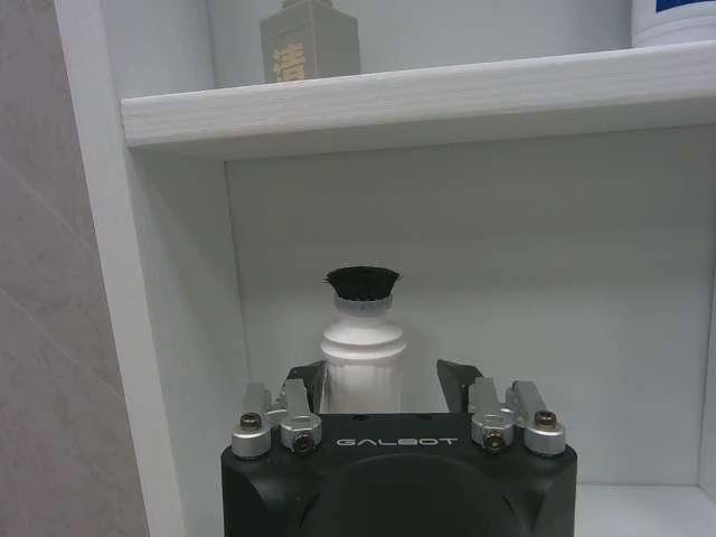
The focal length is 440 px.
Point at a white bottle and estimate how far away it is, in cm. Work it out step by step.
Position in the image: (361, 346)
Opposite edges: (321, 342), (405, 342)
Size in the image = 405 − 321 = 84 px
Physical size ≈ 3.8 cm
Depth = focal length × physical size / size in the image = 440 × 3.8 / 84 = 19.9 cm
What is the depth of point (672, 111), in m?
0.165
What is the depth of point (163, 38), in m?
0.188
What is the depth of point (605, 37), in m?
0.205
